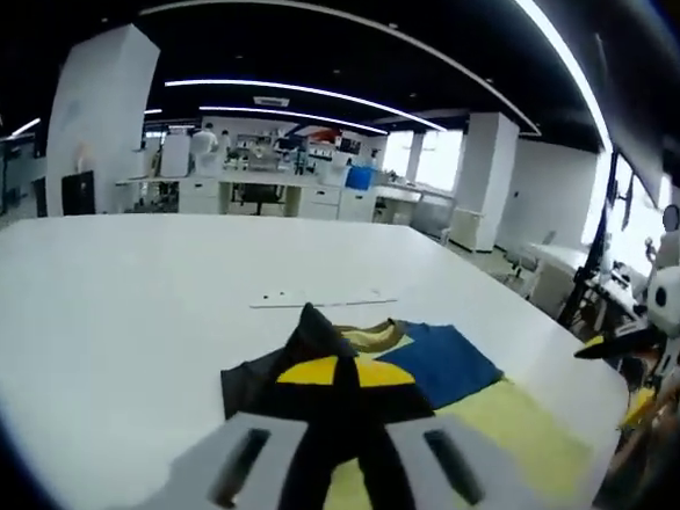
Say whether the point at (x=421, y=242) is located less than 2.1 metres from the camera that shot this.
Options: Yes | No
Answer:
Yes
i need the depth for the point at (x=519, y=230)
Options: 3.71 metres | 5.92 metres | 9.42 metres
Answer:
3.71 metres
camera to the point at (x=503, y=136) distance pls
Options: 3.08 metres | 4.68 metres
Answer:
3.08 metres
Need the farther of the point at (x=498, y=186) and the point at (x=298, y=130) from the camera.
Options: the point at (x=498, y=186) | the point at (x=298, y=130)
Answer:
the point at (x=298, y=130)
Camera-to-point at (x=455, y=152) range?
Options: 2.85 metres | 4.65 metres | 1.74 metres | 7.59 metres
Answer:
4.65 metres
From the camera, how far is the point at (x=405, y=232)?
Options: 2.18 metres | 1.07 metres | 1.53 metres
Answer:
1.07 metres
